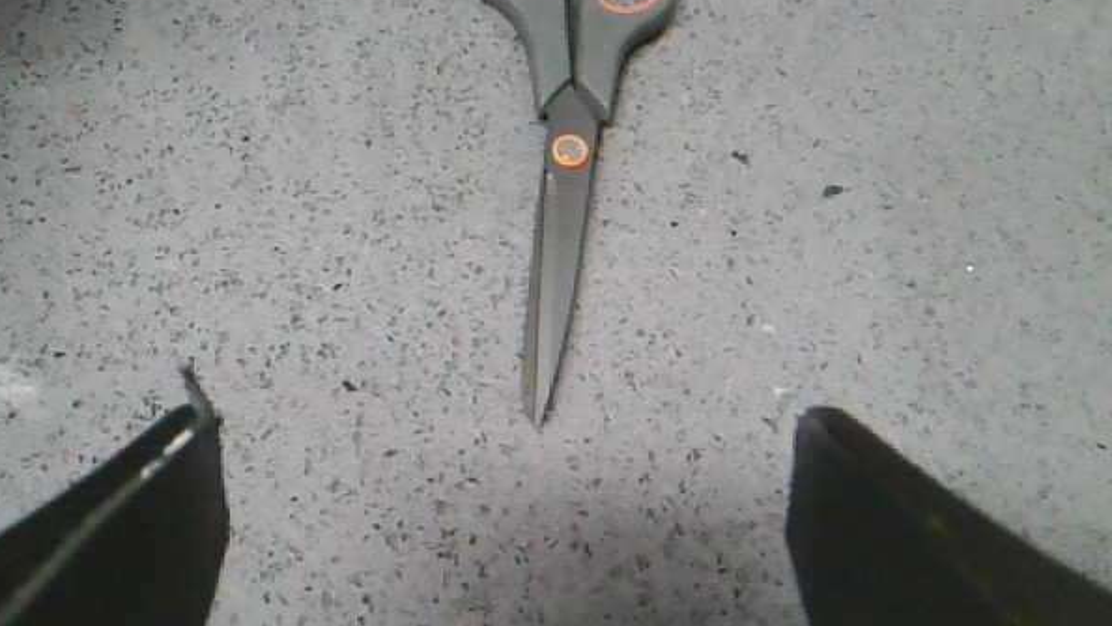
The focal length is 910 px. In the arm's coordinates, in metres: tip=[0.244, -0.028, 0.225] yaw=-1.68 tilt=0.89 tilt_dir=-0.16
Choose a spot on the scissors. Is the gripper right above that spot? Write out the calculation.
Scissors: pixel (578, 34)
Where the gripper would land: (502, 602)
Error right in the image ~ 0.027 m
Error up in the image ~ 0.165 m
Image right, in the arm's axes = (cos(yaw), sin(yaw)) = (cos(-1.68), sin(-1.68)) = (-0.109, -0.994)
Image up, in the arm's axes = (-sin(yaw), cos(yaw)) = (0.994, -0.109)
Move = error right * image right + error up * image up = 0.027 * (-0.109, -0.994) + 0.165 * (0.994, -0.109) = (0.161, -0.045) m
Target = tip + move = (0.244, -0.028) + (0.161, -0.045) = (0.405, -0.073) m
Distance to move = sqrt(0.161**2 + (-0.045)**2) = 0.167 m
Lined up (within 0.02 m)? 0.167 >= 0.02, so no
